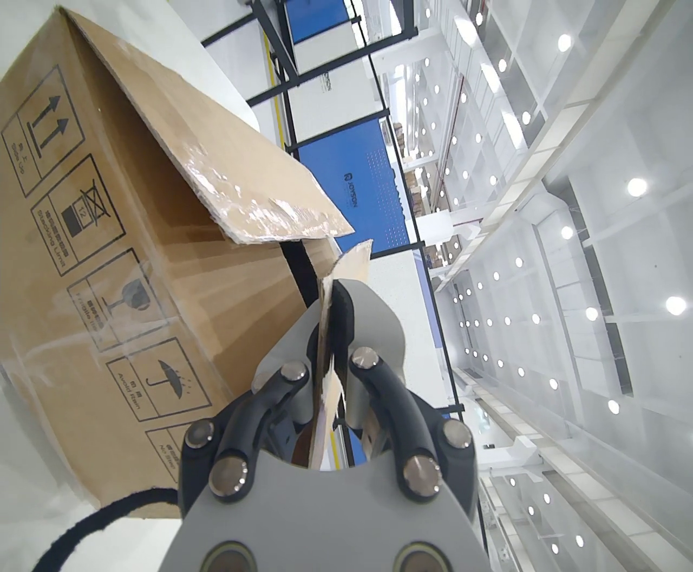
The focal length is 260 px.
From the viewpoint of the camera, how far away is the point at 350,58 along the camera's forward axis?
2.378 feet

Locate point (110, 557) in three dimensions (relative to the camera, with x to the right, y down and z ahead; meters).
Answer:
(-0.176, 0.213, 0.196)

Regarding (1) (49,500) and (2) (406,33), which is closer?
(1) (49,500)

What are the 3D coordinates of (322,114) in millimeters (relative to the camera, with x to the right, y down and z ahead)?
(-88, -1941, 2757)

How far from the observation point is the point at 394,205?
2560 mm

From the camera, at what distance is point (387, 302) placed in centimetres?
250.2

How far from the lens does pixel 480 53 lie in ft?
12.49

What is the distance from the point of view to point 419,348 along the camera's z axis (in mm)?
2369

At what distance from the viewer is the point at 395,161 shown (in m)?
2.59

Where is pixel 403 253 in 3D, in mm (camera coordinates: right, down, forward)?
(693, -356, 2502)

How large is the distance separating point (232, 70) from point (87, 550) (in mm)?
2608

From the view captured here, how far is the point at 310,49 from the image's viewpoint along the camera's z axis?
2789 millimetres

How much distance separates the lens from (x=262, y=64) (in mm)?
2470

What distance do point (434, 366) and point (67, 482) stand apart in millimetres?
2460

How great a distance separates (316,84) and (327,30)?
0.68m

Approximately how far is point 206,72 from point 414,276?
224.8 cm

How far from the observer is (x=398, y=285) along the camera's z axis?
8.172 feet

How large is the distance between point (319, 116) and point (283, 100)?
50.4 centimetres

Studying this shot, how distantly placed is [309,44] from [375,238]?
244.2 centimetres
